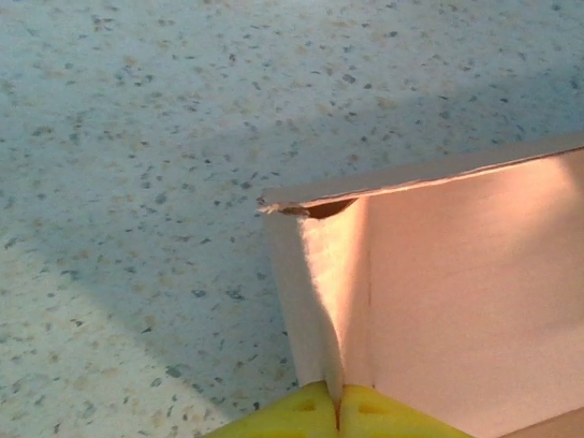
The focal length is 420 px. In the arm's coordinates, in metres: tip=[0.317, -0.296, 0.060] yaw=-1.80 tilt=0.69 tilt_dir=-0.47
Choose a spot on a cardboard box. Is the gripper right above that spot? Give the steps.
Cardboard box: at (492, 287)
Going straight down, the gripper lands at: (312, 386)
Error right in the image ≈ 0.053 m
Error up in the image ≈ 0.032 m
Image right, in the arm's axes = (cos(yaw), sin(yaw)) = (cos(-1.80), sin(-1.80)) = (-0.227, -0.974)
Image up, in the arm's axes = (-sin(yaw), cos(yaw)) = (0.974, -0.227)
Move = error right × image right + error up × image up = 0.053 × (-0.227, -0.974) + 0.032 × (0.974, -0.227) = (0.019, -0.059) m
Target = tip + move = (0.317, -0.296) + (0.019, -0.059) = (0.336, -0.355) m
Length of the move = √(0.019² + (-0.059)²) = 0.062 m
Lined up (within 0.02 m)? 0.062 ≥ 0.02, so no
